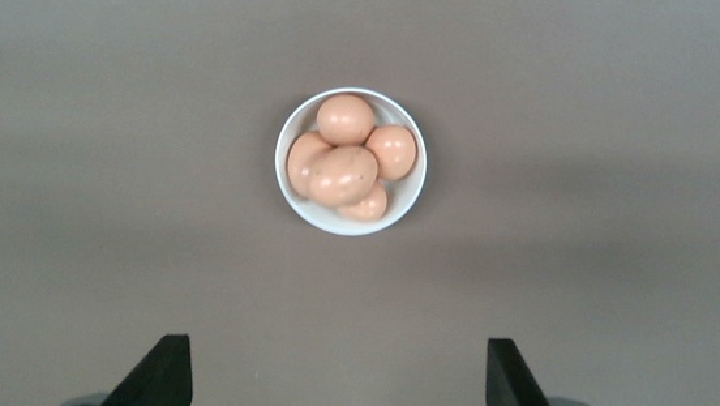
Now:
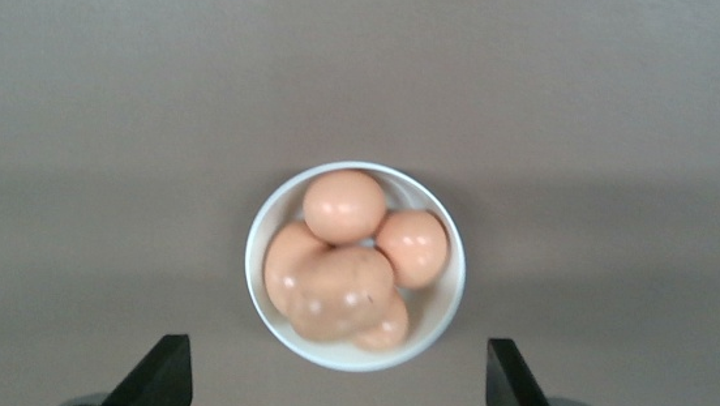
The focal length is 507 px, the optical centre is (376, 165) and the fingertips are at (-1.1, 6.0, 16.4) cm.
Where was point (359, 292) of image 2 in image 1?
[354, 174]
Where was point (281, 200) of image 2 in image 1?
[300, 114]
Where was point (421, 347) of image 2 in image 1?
[394, 220]
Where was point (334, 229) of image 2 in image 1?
[338, 133]
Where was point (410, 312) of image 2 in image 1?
[388, 197]
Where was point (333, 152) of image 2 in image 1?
[339, 83]
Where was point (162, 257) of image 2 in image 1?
[211, 156]
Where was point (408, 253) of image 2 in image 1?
[388, 153]
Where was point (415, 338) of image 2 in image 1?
[390, 214]
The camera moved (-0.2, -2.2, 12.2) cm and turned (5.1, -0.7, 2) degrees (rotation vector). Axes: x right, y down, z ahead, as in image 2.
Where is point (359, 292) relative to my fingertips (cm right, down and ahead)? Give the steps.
Match in image 1: (354, 174)
Lens distortion: small
With the camera's turn undone = (354, 174) rotated by (-5.1, 0.7, -2) degrees = (361, 220)
Shift in y = 220 - 292 = -72 px
Pixels from centre = 220 - 165 = 55 px
Depth = (focal length × move down - pixels from centre × move ahead) / shift = (507 × (-2.2) - 55 × 12.2) / (-72) = (-1115.4 - 671) / (-72) = -1786.4 / (-72) = 24.8 cm
Right of the camera = (x - centre x) × depth / focal length = (359 - 376) × 24.8 / 507 = -0.8 cm
Down from the camera = (y - centre y) × depth / focal length = (292 - 165) × 24.8 / 507 = 6.2 cm
Offset = (right, down, depth) - fingertips = (-0.8, 6.2, 24.8) - (-1.1, 6.0, 16.4) = (0.3, 0.2, 8.4) cm
Between the fingers? no
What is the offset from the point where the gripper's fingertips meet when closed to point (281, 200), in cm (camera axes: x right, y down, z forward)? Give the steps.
Match in image 1: (300, 114)
Lens distortion: small
With the camera's turn undone = (300, 114) rotated by (-5.1, 0.7, -2) degrees = (306, 162)
Shift in y = 162 - 200 = -38 px
Pixels from centre = 162 - 165 = -3 px
Depth = (focal length × move down - pixels from centre × move ahead) / shift = (507 × (-2.2) - (-3) × 12.2) / (-38) = (-1115.4 - (-36.6)) / (-38) = -1078.8 / (-38) = 28.4 cm
Right of the camera = (x - centre x) × depth / focal length = (281 - 376) × 28.4 / 507 = -5.3 cm
Down from the camera = (y - centre y) × depth / focal length = (200 - 165) × 28.4 / 507 = 2.0 cm
Offset = (right, down, depth) - fingertips = (-5.3, 2.0, 28.4) - (-1.1, 6.0, 16.4) = (-4.2, -4.0, 12.0) cm
Between the fingers? no
